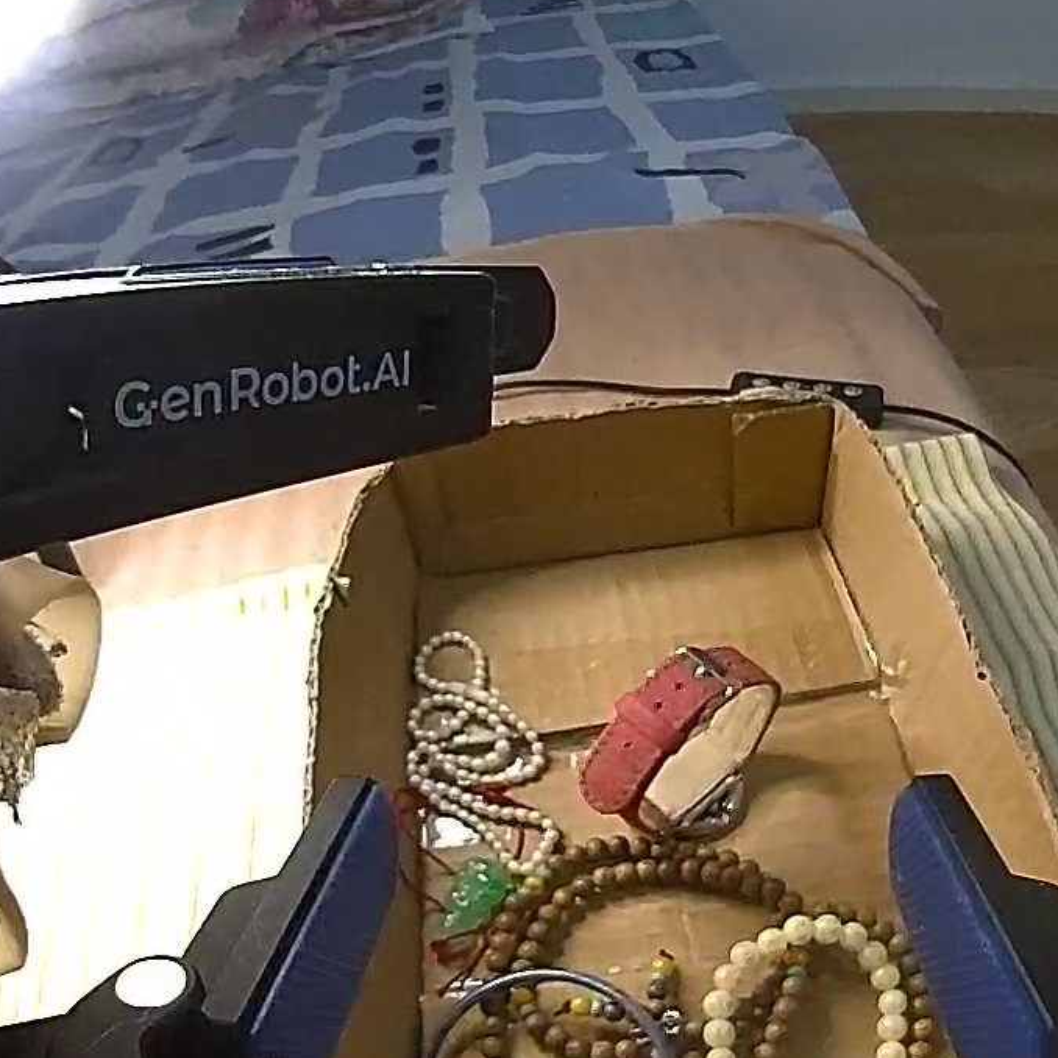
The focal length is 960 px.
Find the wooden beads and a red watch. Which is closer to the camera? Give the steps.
Wooden beads: pixel (618, 880), depth ≈ 26.7 cm
Red watch: pixel (681, 740), depth ≈ 24.3 cm
Compare the depths: 24.3 < 26.7
Closer to the camera: red watch
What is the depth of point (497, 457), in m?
0.328
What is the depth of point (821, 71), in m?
1.543
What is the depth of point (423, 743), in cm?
29.6
